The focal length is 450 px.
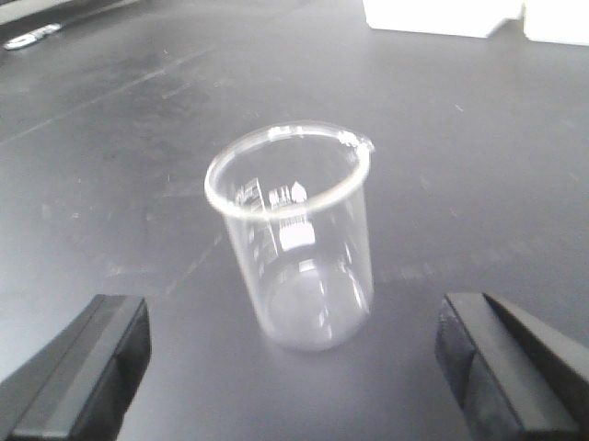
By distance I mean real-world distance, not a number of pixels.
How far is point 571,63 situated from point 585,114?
0.265ft

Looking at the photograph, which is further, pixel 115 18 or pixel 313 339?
pixel 115 18

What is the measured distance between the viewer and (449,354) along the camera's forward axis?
0.338 feet

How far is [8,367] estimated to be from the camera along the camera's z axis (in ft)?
0.624

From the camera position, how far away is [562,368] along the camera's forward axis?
7.5 centimetres

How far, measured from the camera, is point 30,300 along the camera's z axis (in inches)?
8.73

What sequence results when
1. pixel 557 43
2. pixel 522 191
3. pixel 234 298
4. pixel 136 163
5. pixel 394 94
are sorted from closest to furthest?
1. pixel 234 298
2. pixel 522 191
3. pixel 136 163
4. pixel 394 94
5. pixel 557 43

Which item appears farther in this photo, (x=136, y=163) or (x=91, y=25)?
(x=91, y=25)

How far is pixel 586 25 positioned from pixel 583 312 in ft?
0.907

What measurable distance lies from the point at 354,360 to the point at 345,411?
1.9 cm

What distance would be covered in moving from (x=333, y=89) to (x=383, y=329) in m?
0.240

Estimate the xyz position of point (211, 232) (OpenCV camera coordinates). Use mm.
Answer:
(-44, 15, 241)

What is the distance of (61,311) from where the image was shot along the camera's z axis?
0.697 feet

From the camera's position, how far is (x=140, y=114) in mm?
391

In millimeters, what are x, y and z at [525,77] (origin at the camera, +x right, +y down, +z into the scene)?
(165, -92, 328)

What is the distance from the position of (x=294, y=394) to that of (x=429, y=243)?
0.307ft

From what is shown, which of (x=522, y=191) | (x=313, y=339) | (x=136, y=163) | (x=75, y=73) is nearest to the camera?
(x=313, y=339)

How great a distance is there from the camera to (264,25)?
1.834 ft

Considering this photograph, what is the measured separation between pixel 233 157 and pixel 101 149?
200mm

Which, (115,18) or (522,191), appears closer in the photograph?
(522,191)

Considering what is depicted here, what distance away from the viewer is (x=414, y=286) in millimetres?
191

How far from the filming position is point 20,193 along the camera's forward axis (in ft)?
1.019

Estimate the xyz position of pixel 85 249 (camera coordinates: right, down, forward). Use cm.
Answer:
(-11.3, 2.4, 24.7)
